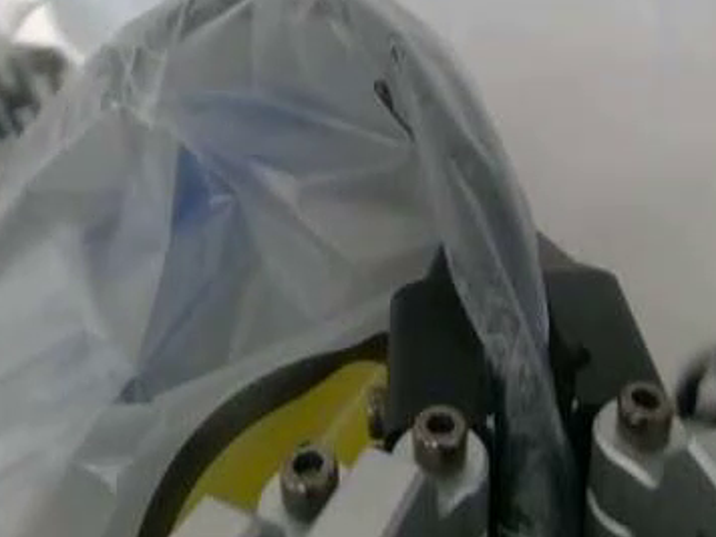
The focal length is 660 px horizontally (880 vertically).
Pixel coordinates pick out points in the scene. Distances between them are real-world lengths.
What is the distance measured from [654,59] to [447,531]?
1.065 ft

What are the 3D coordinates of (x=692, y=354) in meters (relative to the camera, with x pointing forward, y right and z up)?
(0.424, 0.229, -0.044)

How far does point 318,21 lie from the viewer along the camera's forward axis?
13.3cm

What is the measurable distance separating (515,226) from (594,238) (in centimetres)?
30.8

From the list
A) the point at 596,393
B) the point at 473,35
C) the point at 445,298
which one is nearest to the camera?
the point at 596,393

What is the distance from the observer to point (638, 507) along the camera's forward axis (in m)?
0.084

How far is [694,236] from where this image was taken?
1.275 ft

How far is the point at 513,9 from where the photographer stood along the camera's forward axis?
0.337 metres

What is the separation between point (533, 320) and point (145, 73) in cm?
10.1

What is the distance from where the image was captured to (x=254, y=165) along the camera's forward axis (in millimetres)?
161

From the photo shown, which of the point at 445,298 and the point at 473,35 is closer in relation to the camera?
the point at 445,298

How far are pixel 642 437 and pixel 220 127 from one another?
110mm

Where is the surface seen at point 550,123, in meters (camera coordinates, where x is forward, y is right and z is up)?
(0.362, 0.110, 0.062)

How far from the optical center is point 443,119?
0.111 m

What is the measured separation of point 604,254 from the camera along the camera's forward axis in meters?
0.393

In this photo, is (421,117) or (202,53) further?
(202,53)

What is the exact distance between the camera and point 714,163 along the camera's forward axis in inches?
14.57

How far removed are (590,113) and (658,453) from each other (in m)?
0.302

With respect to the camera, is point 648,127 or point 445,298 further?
point 648,127

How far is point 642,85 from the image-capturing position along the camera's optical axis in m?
0.352

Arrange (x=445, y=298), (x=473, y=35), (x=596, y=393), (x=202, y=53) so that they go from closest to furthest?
(x=596, y=393) → (x=445, y=298) → (x=202, y=53) → (x=473, y=35)

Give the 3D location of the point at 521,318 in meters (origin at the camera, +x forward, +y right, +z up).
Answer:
(0.103, 0.027, -0.006)

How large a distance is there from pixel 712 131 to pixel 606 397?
1.081ft
